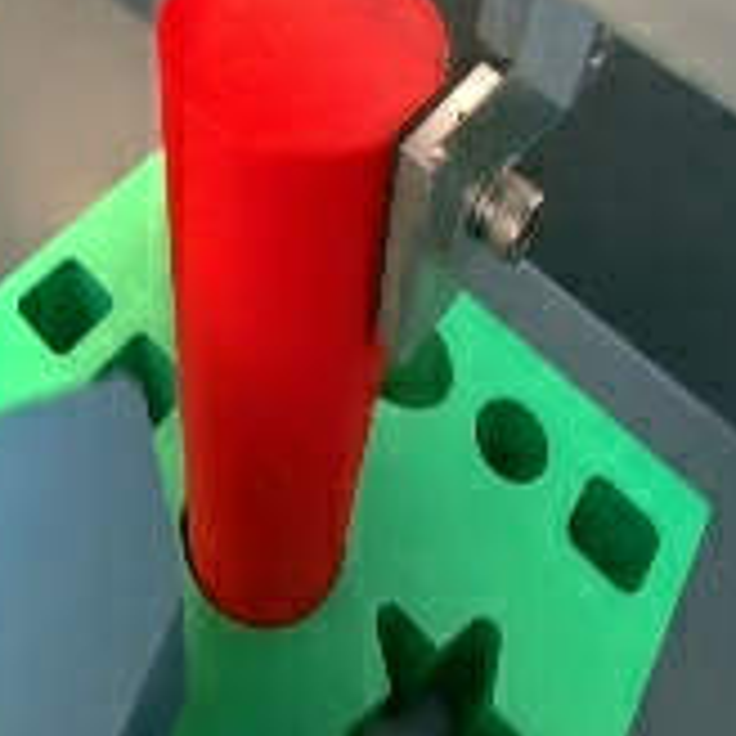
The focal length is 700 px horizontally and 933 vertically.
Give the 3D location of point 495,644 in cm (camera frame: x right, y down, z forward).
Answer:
(3.8, 6.3, 22.2)

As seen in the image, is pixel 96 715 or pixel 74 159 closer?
pixel 96 715

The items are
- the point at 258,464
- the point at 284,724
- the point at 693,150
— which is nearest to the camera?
the point at 258,464

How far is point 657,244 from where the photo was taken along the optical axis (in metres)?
0.332

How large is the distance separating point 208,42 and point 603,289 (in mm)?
277

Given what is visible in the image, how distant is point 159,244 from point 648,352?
232mm

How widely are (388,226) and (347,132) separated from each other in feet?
0.054

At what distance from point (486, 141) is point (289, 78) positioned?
32mm

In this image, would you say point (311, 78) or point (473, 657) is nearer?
point (311, 78)

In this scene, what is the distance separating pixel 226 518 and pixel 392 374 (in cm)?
14.2

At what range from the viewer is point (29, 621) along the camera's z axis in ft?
0.316

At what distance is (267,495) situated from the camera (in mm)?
155

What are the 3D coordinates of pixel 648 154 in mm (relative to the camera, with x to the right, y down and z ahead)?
(122, -70, 321)

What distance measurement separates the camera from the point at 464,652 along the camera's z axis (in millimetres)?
237

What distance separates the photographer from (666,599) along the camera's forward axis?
238 millimetres

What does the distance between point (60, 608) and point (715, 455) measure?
0.309 meters

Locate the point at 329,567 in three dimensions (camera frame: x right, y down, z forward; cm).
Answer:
(-1.1, 4.1, 19.5)

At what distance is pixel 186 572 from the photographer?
207mm

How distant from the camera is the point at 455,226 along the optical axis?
0.376 feet

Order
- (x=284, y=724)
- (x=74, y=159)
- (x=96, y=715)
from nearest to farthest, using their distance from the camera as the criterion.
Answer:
(x=96, y=715)
(x=284, y=724)
(x=74, y=159)

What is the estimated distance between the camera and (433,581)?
224mm

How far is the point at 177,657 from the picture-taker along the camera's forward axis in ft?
0.367

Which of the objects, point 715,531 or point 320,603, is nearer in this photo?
point 320,603
